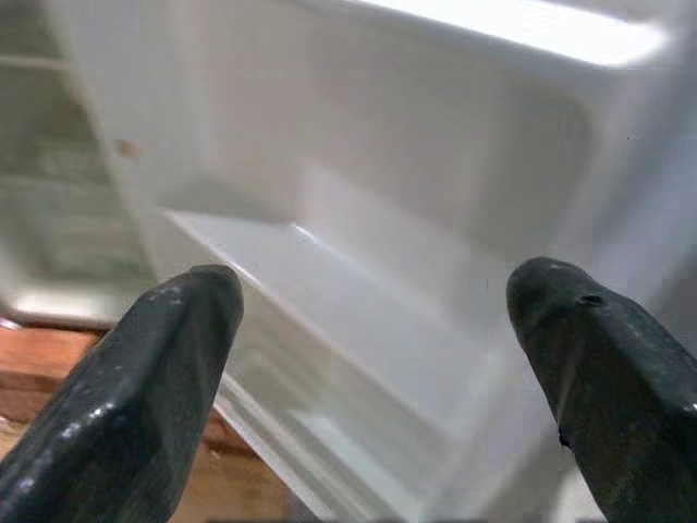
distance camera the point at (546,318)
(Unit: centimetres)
8.6 cm or so.
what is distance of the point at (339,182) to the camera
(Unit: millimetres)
The point at (339,182) sits about 319 mm away.
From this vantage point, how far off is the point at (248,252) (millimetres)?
That's 372 mm.
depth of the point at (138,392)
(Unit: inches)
About 2.3 in from the camera.
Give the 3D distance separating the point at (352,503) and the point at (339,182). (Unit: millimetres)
It's about 392 mm.
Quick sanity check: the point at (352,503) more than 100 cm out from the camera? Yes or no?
No.
